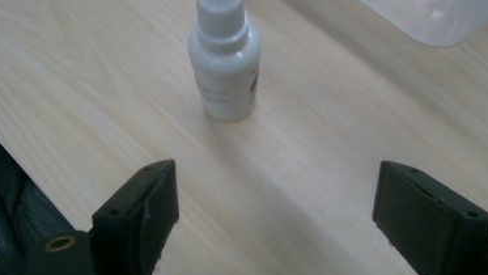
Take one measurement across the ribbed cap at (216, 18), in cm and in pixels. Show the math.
Actual span: about 1.6 cm
Edge pixels: (198, 18), (244, 18)
Span in the image = 244 - 198 = 46 px
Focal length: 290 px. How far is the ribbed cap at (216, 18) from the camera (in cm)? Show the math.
Distance from the camera = focal length * actual span / span in the image = 290 * 1.6 / 46 = 10.1 cm
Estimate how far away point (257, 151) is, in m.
0.156
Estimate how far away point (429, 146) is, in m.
0.160
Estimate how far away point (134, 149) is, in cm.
15.5
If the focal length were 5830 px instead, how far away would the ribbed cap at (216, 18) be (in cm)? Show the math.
Distance from the camera = focal length * actual span / span in the image = 5830 * 1.6 / 46 = 202.8 cm
